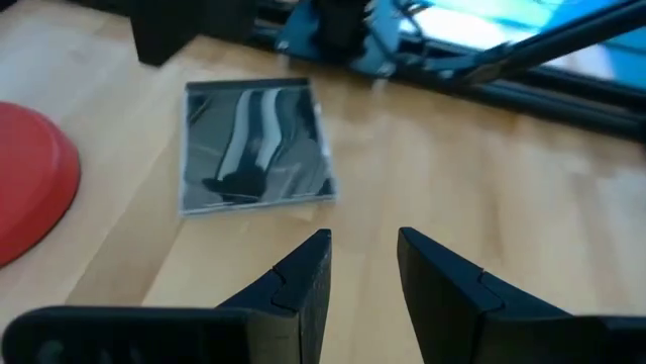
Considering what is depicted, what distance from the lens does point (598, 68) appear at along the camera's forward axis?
41.2 cm

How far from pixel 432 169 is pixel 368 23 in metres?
0.161

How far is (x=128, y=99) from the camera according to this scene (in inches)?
11.96

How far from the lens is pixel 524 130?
0.350 metres

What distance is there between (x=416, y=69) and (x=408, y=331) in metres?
0.261

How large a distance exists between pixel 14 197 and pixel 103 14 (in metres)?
0.254

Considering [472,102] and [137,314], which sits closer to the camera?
[137,314]

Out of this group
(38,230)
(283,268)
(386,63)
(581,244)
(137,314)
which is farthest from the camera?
(386,63)

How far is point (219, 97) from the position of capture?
31.3 cm

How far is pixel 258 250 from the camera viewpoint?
24.2 centimetres

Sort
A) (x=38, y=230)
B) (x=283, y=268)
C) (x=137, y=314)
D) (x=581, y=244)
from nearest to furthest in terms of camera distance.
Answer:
(x=137, y=314), (x=283, y=268), (x=38, y=230), (x=581, y=244)

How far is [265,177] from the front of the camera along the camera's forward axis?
0.272 meters

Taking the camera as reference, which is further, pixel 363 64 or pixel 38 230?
pixel 363 64

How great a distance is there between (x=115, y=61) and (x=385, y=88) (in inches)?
11.06

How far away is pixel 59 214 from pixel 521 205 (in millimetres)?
374

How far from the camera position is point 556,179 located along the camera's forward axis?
31.7 centimetres

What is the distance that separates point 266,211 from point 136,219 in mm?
96

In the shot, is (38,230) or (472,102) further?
(472,102)

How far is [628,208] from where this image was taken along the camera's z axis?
308mm

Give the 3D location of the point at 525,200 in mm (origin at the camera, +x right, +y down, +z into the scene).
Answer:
(184, 14, 299)

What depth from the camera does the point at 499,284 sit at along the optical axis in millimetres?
66

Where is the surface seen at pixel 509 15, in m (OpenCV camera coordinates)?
(0.272, -0.251, 0.479)

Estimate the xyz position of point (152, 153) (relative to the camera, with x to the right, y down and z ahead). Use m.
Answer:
(-0.147, -0.027, 0.276)
